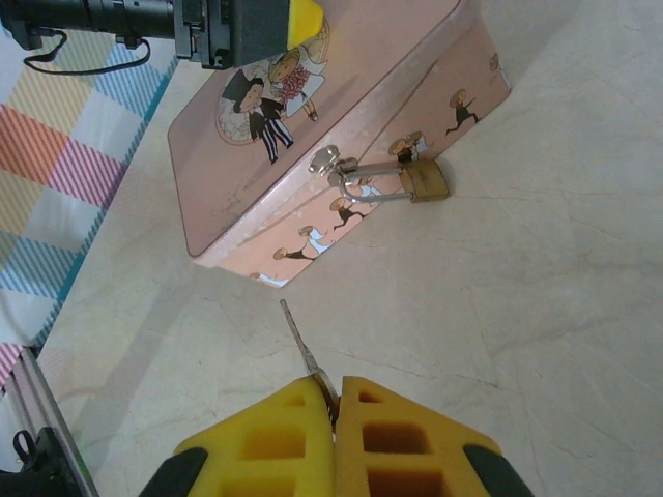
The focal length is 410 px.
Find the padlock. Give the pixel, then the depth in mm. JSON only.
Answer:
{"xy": [427, 181], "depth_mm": 276}

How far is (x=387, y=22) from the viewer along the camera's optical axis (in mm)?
243

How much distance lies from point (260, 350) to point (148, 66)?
60.2 centimetres

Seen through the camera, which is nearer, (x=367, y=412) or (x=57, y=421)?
(x=367, y=412)

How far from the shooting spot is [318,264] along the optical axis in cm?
33.1

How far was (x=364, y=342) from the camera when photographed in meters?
0.283

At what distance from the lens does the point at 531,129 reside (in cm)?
25.7

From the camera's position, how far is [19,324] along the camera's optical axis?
26.36 inches

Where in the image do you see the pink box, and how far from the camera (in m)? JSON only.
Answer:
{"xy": [383, 72], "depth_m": 0.231}

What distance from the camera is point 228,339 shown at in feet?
1.215

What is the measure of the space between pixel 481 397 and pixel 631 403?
0.224ft

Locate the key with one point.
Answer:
(303, 347)

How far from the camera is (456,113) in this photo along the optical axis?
0.881 ft

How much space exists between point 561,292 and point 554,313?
1.2 cm

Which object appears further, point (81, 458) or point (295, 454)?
point (81, 458)

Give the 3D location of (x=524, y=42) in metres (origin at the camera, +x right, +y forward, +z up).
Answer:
(0.138, 0.280, 0.144)

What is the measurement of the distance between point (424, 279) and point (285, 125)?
13.8 centimetres

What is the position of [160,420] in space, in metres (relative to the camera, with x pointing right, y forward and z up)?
(-0.162, 0.393, -0.166)

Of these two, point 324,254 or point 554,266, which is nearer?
point 554,266

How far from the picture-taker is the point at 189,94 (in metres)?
0.596
